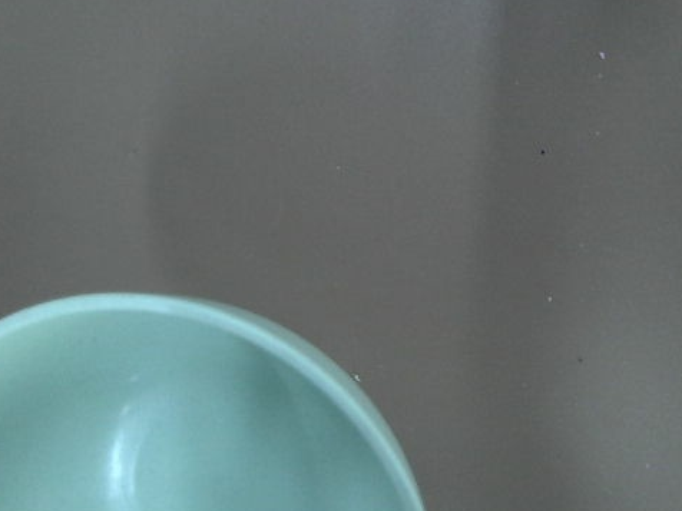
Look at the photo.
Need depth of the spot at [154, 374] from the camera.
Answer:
Maybe 20.7 cm.
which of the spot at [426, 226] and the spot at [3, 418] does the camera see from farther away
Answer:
The more distant is the spot at [426, 226].
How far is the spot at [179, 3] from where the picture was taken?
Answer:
Depth: 29.8 cm.
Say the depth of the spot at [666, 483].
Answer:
Approximately 26.4 cm.
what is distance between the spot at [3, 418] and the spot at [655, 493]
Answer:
23.8 cm
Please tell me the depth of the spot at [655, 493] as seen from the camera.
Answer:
About 26.5 cm from the camera.
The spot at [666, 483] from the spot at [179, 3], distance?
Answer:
roughly 29.1 cm
